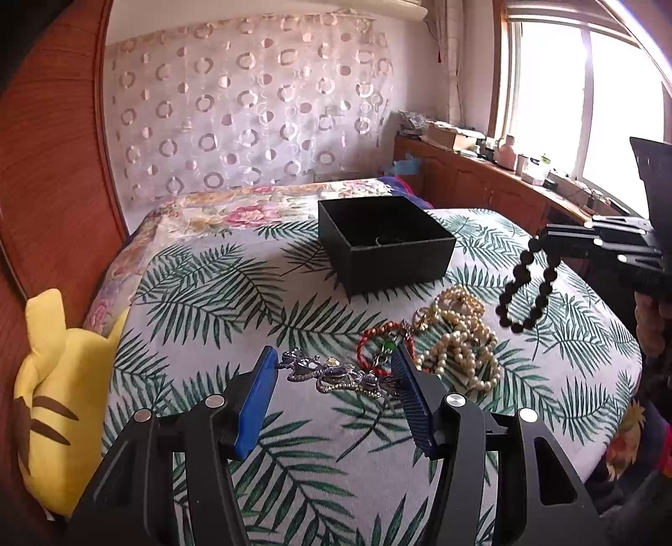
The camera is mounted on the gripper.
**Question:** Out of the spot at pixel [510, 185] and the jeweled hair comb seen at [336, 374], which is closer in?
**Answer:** jeweled hair comb seen at [336, 374]

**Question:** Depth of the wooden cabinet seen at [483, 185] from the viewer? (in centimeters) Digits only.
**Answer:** 135.0

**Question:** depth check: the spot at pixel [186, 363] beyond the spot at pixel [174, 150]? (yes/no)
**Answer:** no

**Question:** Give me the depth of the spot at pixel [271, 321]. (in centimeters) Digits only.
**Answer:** 24.0

